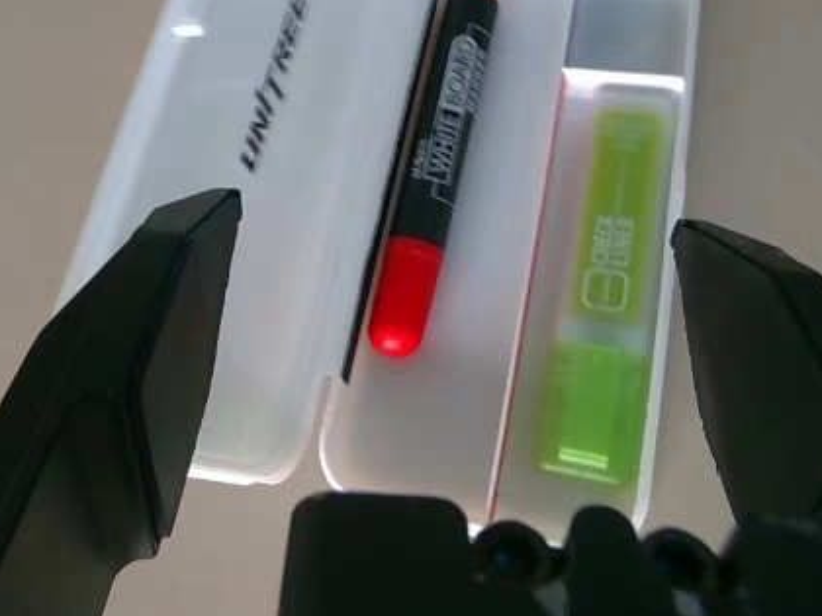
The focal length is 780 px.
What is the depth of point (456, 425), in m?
0.215
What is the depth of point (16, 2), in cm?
32.9
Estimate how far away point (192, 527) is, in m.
0.224
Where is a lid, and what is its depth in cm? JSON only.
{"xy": [273, 87], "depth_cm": 20.6}
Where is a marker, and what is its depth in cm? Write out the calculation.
Location: (451, 90)
Opposite edges: (411, 163), (459, 174)
Size in the image = sqrt((459 - 411)**2 + (174 - 163)**2) = 49 px
Actual size ~ 1.5 cm
Depth = focal length * actual size / size in the image = 780 * 1.5 / 49 = 23.9 cm
